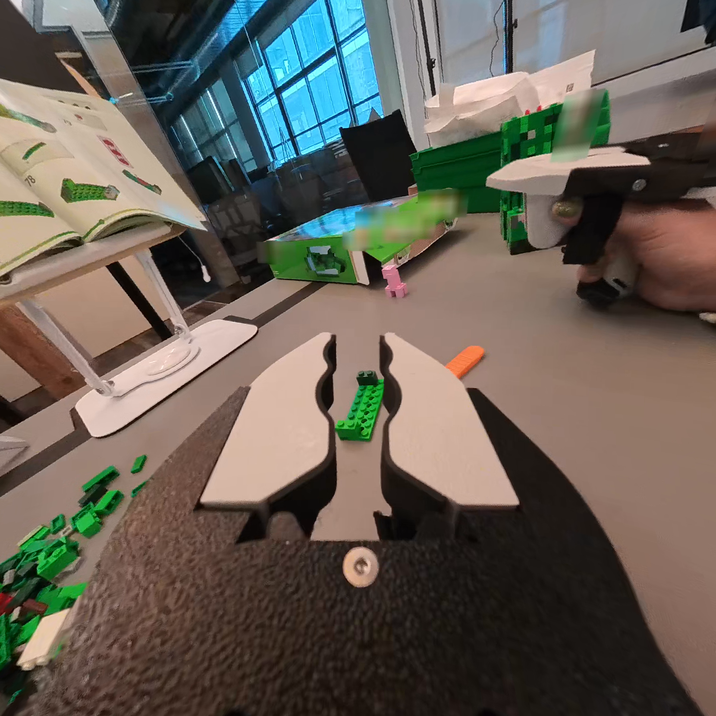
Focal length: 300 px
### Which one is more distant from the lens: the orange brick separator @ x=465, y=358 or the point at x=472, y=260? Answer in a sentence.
It's the point at x=472, y=260.

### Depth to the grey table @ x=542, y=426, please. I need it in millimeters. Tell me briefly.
Around 184 millimetres.

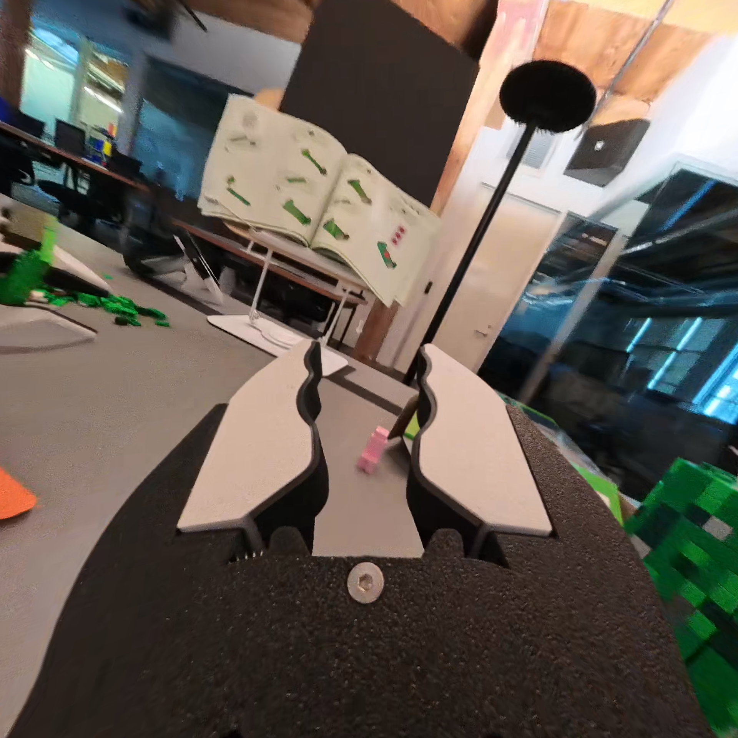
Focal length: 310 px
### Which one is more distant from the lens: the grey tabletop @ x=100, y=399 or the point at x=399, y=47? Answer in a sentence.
It's the point at x=399, y=47.

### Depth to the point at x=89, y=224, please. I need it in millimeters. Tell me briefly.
Around 2626 millimetres.

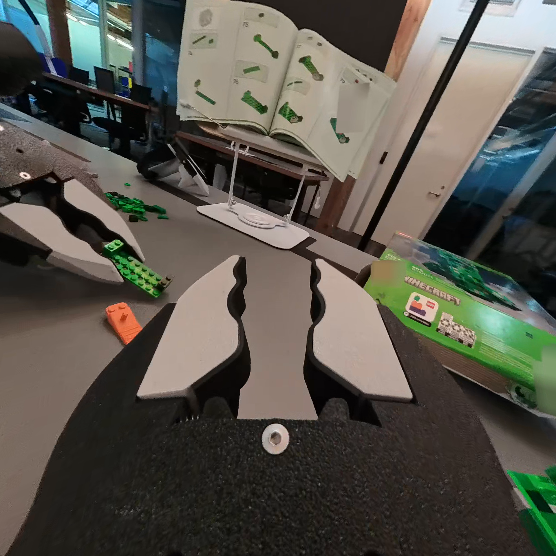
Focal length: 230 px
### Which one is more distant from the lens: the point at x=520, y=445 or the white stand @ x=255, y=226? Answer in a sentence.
It's the white stand @ x=255, y=226.

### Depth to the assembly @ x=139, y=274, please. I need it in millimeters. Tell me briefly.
Around 228 millimetres.

